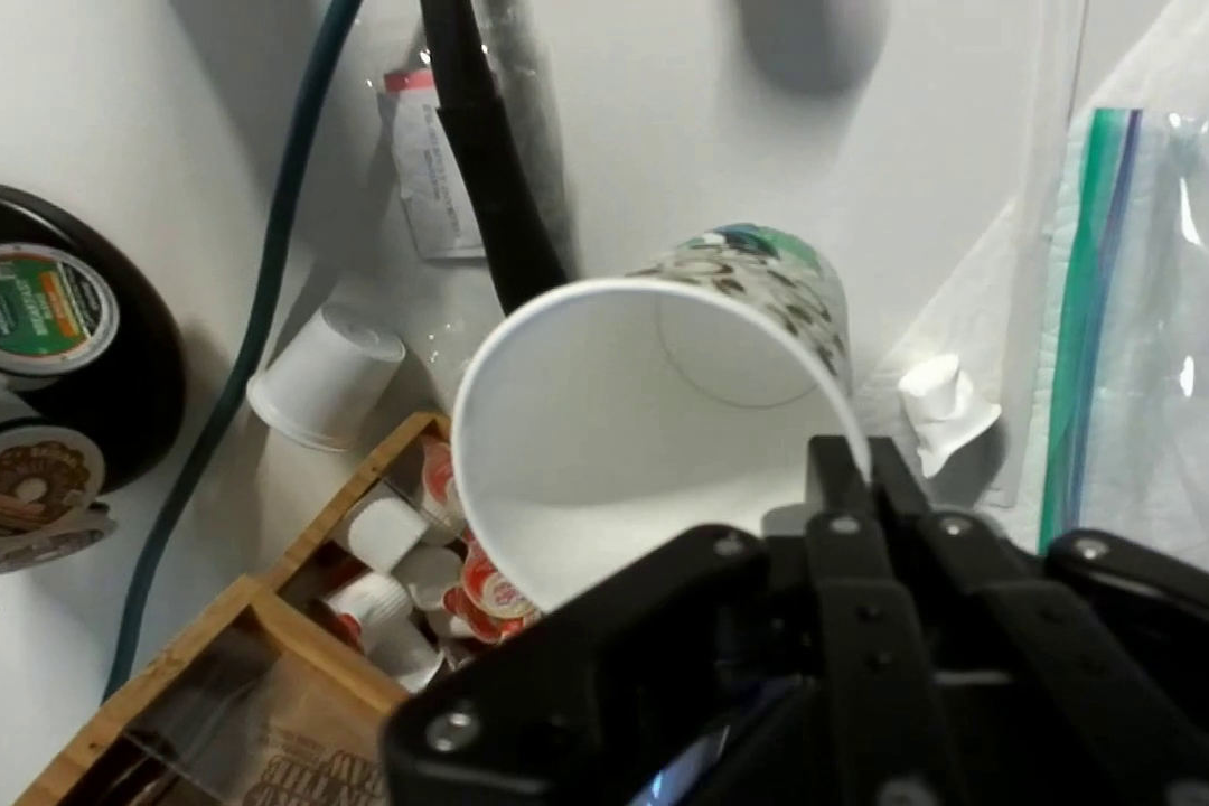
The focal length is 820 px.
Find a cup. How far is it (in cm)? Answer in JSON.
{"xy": [315, 393], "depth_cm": 32.2}
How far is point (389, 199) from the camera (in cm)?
32.9
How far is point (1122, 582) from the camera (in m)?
0.113
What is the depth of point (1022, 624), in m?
0.096
